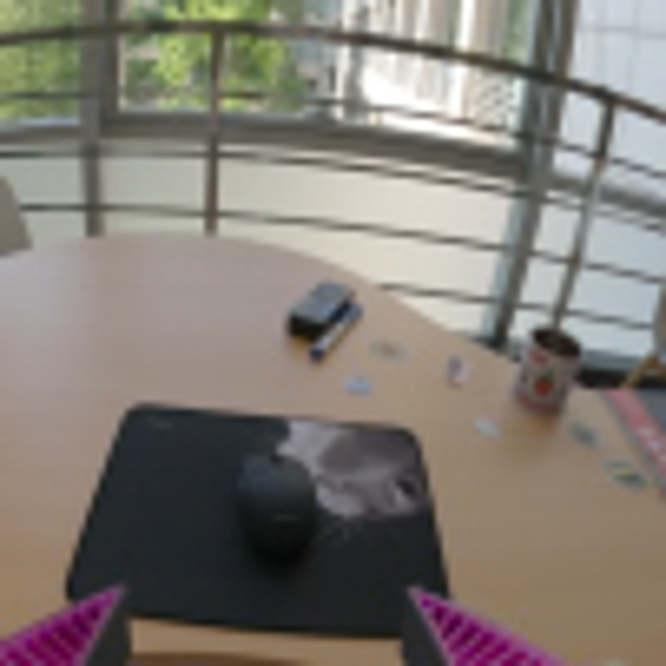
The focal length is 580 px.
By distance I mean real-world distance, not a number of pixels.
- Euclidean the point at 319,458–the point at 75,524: 23.3 cm.
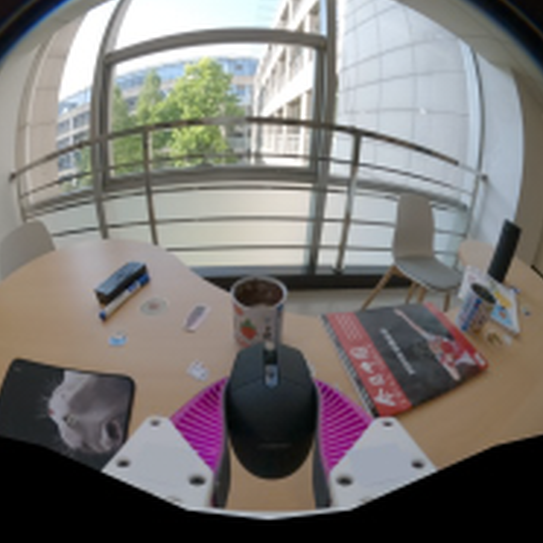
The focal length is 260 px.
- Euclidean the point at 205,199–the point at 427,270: 139.7 cm.
